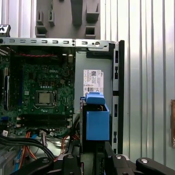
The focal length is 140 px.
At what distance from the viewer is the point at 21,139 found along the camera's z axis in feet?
1.206

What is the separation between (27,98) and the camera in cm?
43.6

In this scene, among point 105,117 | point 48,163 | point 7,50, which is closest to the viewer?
point 48,163

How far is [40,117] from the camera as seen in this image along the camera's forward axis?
0.432 metres

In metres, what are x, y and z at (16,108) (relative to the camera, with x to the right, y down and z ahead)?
(-0.216, 0.064, 0.432)

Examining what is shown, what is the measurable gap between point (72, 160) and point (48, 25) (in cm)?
44.8

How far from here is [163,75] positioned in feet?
1.581

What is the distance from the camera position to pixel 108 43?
0.299 metres

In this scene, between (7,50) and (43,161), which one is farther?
(7,50)

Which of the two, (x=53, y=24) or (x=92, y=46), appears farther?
(x=53, y=24)

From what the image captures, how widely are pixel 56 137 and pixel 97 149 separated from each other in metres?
0.335

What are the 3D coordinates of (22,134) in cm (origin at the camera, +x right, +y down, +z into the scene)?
(-19.7, 14.4, 42.7)

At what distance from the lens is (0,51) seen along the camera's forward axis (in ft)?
1.278

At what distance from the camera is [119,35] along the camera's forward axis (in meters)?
0.479

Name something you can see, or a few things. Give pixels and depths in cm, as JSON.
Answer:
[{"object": "disk", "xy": [97, 122], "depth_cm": 12.1}, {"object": "power-supply box", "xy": [93, 82], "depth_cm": 30.8}]

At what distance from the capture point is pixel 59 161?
10.8 centimetres

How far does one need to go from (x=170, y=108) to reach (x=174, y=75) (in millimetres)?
110

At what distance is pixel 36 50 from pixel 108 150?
0.257m
